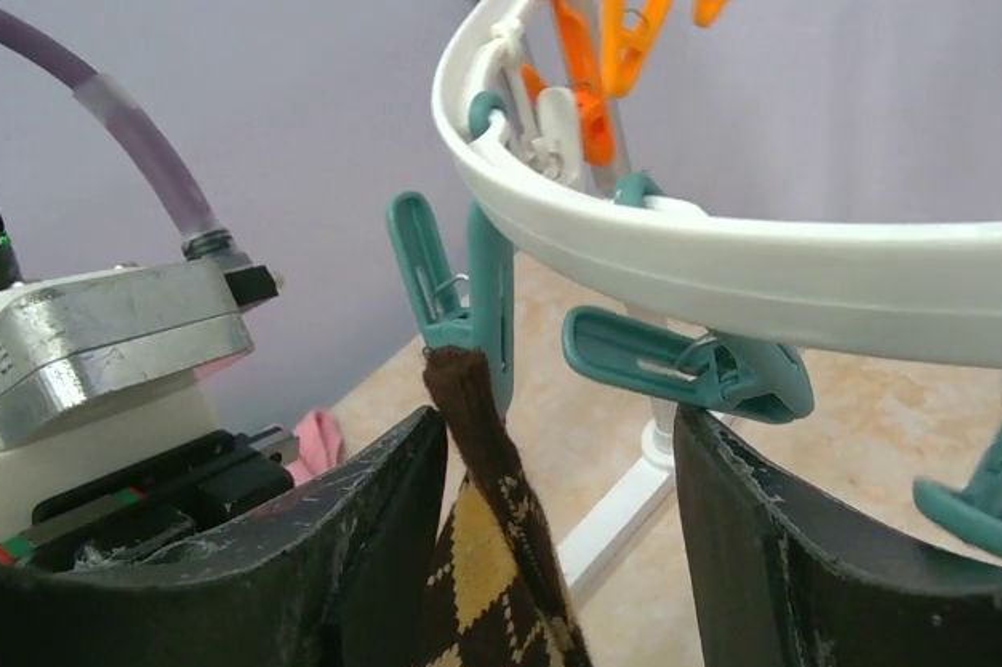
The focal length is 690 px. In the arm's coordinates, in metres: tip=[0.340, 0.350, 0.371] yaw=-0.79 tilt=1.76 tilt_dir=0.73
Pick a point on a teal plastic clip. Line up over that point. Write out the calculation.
Teal plastic clip: pixel (721, 371)
Spot straight below the gripper: below the picture
Error right in the picture: about 0.035 m
Error up in the picture: about -0.005 m (measured in the arm's xy plane; from this camera angle, the point appears above the landing spot)
Picture right, in the arm's axes = (cos(yaw), sin(yaw)) = (cos(-0.79), sin(-0.79)) = (0.704, -0.710)
Picture up, in the arm's axes = (-sin(yaw), cos(yaw)) = (0.710, 0.704)
Move = error right * picture right + error up * picture up = 0.035 * (0.704, -0.710) + (-0.005) * (0.710, 0.704) = (0.021, -0.028) m
New position = tip + move = (0.340, 0.350) + (0.021, -0.028) = (0.361, 0.322) m
Length of the move = sqrt(0.021^2 + (-0.028)^2) = 0.035 m
Lined up already (within 0.02 m)? 0.035 >= 0.02, so no
